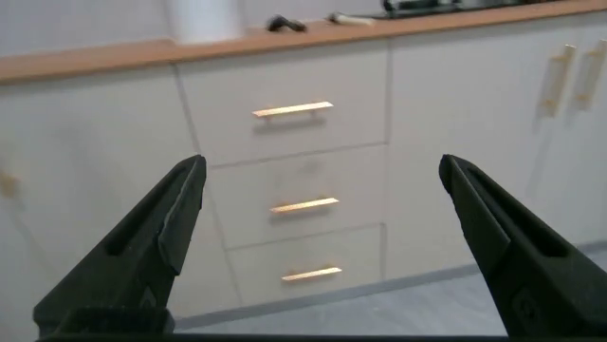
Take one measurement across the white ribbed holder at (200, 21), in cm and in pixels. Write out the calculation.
True size ≈ 12.1 cm
Edge pixels: (170, 21), (241, 21)
Size in the image = 241 − 170 = 71 px
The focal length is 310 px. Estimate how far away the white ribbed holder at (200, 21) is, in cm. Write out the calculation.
Depth = focal length × true size / size in the image = 310 × 12.1 / 71 = 52.8 cm
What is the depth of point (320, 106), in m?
0.581
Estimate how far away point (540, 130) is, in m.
0.698
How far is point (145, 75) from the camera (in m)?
0.511
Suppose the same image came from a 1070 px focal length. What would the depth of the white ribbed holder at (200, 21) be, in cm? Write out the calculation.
Depth = focal length × true size / size in the image = 1070 × 12.1 / 71 = 182.4 cm
